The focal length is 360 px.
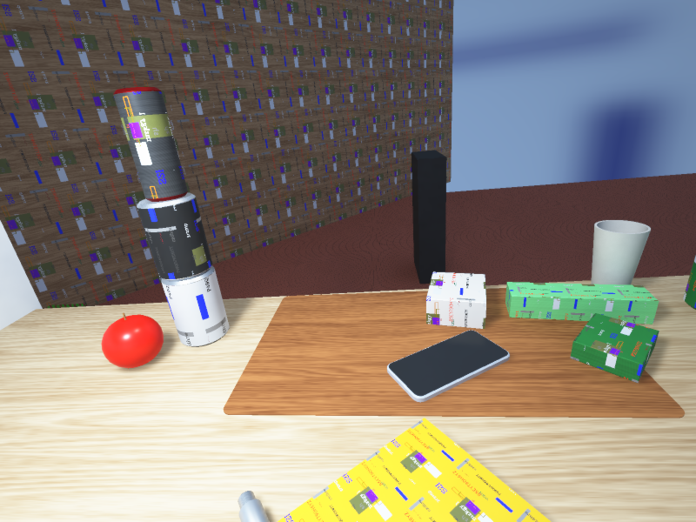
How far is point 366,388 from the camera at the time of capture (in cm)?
42.7

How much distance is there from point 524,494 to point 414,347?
21.4cm

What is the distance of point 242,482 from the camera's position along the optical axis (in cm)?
33.2

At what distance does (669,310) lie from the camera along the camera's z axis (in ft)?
1.700

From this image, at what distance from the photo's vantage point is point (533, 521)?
0.249 m

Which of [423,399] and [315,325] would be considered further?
[315,325]

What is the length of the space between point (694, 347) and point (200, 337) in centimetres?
64.9

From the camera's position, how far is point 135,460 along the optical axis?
36.5 centimetres

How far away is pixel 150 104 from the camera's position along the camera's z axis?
43.0 centimetres

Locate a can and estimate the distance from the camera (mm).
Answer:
(176, 237), 477 mm

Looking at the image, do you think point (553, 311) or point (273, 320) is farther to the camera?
point (273, 320)

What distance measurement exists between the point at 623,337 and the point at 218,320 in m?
0.536

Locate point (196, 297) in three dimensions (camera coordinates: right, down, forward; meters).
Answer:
(-0.215, 0.052, 0.512)

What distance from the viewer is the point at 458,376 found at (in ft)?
1.379

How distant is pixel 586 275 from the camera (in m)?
2.338

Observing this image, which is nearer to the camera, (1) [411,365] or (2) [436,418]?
(2) [436,418]

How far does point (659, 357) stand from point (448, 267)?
2.244m

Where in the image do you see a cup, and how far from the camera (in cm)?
(617,250), 52.4 cm

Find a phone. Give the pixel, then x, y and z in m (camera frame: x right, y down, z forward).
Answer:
[446,364], at (0.120, 0.127, 0.440)

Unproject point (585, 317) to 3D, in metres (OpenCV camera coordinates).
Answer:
(0.334, 0.079, 0.507)
